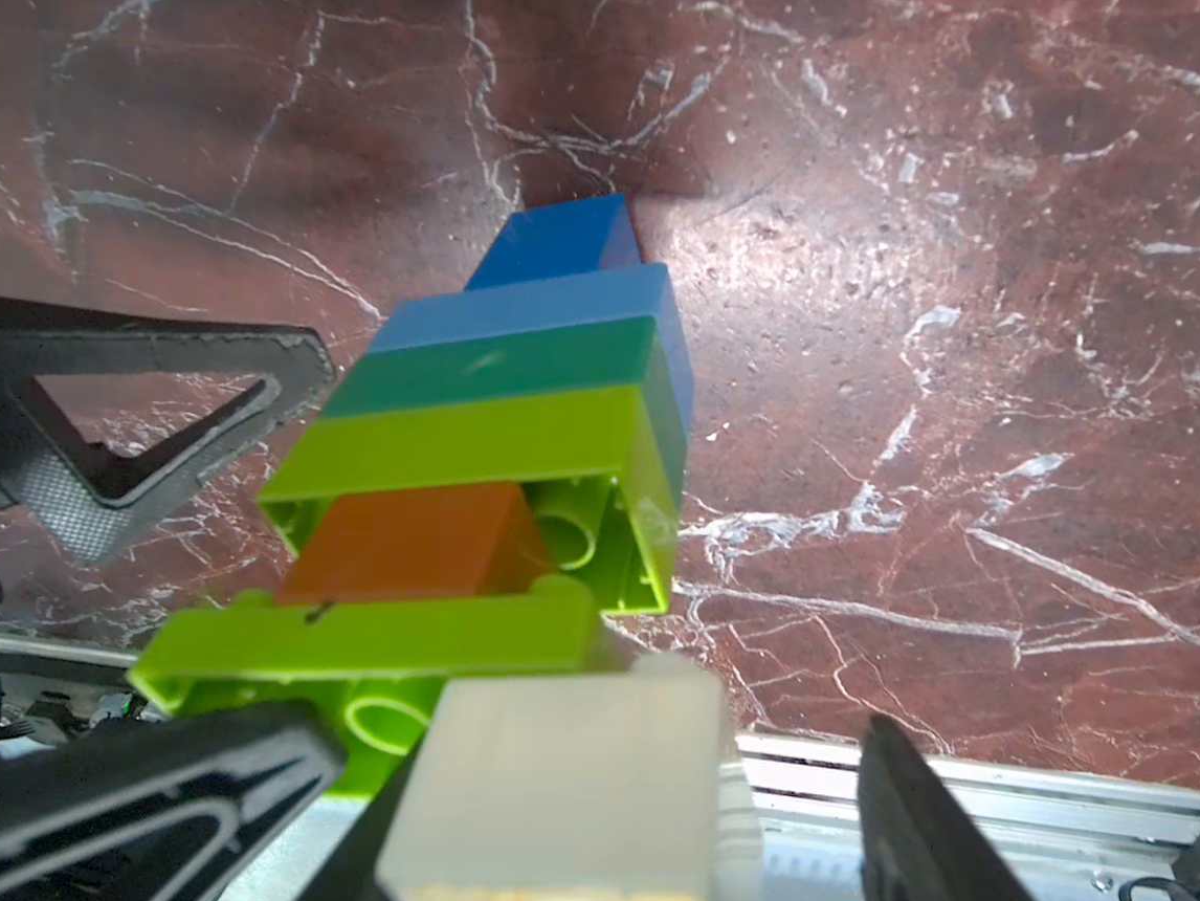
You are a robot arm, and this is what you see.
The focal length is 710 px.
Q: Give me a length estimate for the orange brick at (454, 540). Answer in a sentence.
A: I'd say 3.5 cm.
